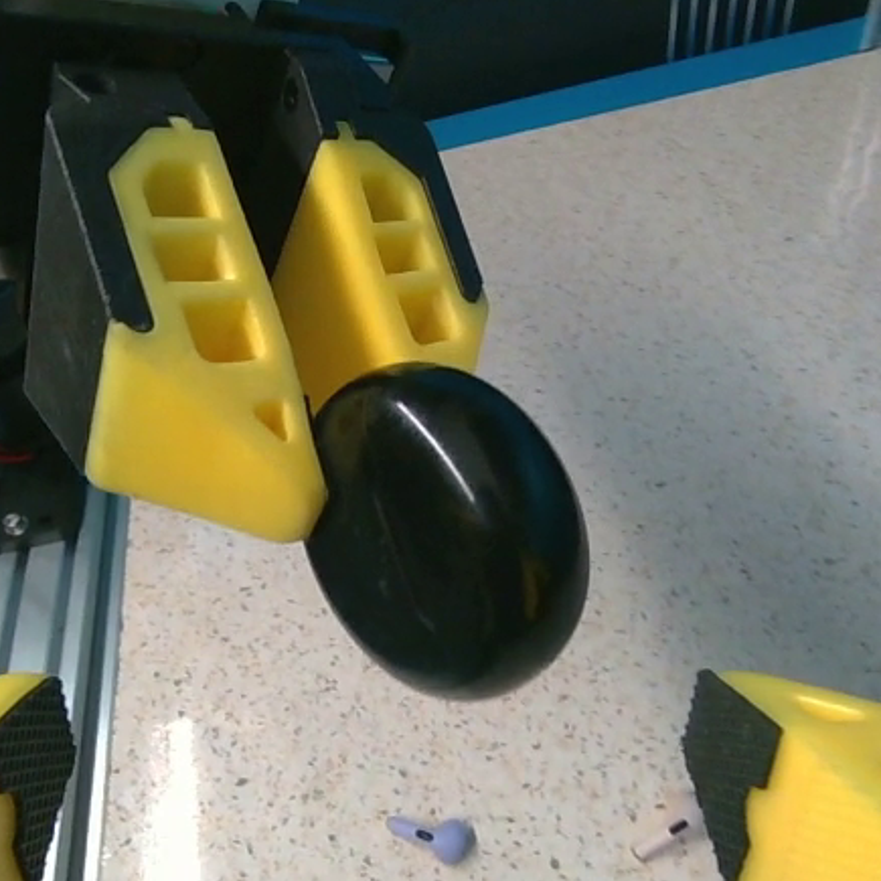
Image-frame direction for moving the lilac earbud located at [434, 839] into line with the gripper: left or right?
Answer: Left
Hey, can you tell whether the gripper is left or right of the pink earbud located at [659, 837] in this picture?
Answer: Left
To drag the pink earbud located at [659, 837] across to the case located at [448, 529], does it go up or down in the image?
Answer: Up
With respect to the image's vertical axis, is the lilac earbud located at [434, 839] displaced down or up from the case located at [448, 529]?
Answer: Down
